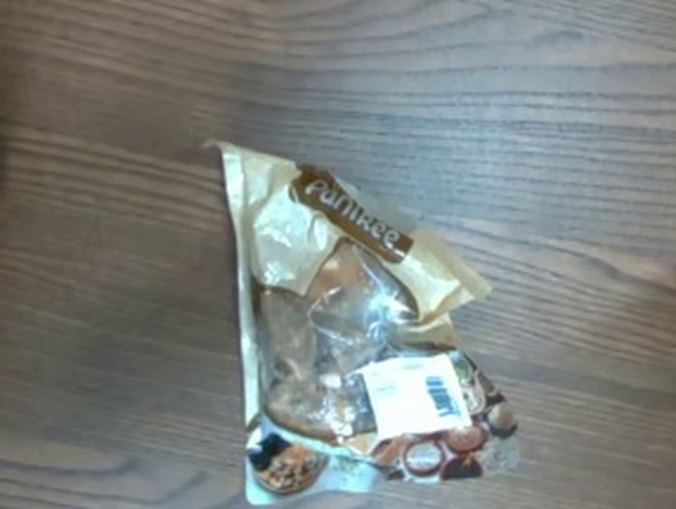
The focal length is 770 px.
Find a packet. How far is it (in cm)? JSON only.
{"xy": [374, 408], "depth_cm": 39.2}
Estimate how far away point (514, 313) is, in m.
0.437
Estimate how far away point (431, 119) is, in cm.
43.4
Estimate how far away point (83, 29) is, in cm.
41.6
